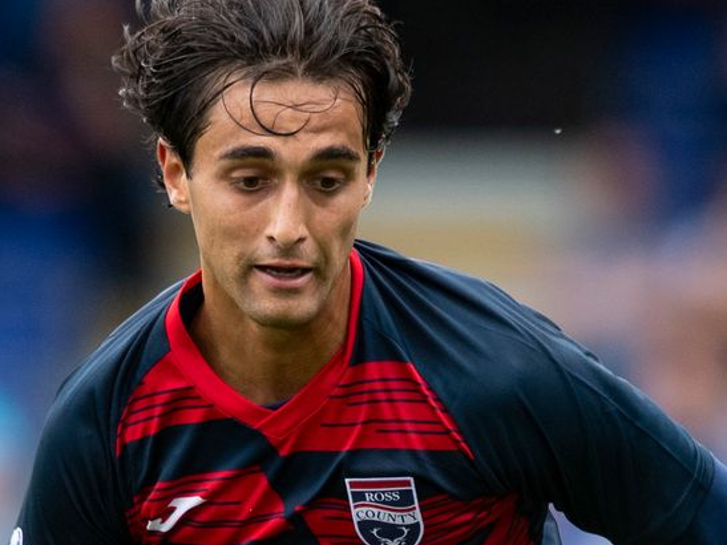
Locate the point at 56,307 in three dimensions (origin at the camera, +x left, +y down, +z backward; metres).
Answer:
(1.29, 0.15, -14.36)

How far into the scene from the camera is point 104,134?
48.6 ft

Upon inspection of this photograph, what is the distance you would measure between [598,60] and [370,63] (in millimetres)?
8466

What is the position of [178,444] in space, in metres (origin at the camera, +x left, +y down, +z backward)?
(0.38, 0.35, -6.97)

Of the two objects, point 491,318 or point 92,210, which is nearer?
point 491,318

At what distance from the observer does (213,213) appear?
6720 millimetres

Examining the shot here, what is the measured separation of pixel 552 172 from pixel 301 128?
9.09 metres

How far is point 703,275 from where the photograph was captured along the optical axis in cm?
1346

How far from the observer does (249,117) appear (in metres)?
6.61

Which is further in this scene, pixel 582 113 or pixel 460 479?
pixel 582 113

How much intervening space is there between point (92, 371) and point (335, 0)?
92 centimetres

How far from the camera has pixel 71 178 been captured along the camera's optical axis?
1460 cm

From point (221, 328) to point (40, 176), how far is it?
294 inches

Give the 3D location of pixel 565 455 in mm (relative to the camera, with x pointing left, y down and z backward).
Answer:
(-395, 358, -6708)

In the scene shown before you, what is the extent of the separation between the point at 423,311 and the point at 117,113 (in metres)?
7.99

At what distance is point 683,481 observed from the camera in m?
6.82

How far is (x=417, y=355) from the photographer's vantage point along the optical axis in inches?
271

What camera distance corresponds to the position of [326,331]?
7.03 meters

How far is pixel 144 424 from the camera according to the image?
274 inches

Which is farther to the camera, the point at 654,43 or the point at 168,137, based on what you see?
the point at 654,43

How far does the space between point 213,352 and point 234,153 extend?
0.70 metres
